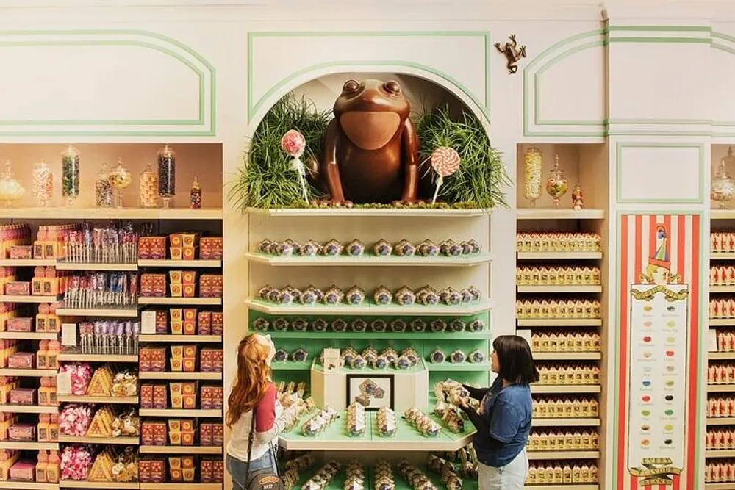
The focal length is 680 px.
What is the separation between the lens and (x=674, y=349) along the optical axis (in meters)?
3.90

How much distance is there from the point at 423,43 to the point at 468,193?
898mm

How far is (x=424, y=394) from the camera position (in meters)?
3.71

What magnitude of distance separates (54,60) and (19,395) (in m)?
1.99

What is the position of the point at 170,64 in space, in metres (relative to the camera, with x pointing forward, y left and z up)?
(3.89, 1.12, 1.03)

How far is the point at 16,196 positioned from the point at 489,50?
9.78ft

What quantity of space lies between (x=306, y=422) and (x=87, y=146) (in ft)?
7.81

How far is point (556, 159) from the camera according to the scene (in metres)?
4.32

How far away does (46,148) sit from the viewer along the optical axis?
4.45 m

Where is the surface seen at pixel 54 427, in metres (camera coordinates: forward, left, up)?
(4.07, 1.88, -1.09)

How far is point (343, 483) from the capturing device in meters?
3.59

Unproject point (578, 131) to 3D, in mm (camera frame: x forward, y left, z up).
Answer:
(3889, -1209, 652)

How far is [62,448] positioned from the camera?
13.5 feet

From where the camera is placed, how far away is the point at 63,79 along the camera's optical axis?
154 inches

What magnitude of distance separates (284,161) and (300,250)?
1.69 feet

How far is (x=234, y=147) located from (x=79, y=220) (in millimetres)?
1262

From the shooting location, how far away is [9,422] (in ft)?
13.6

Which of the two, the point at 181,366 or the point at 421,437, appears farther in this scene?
the point at 181,366

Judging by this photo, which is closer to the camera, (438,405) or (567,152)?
(438,405)

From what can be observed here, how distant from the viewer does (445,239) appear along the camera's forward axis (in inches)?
156
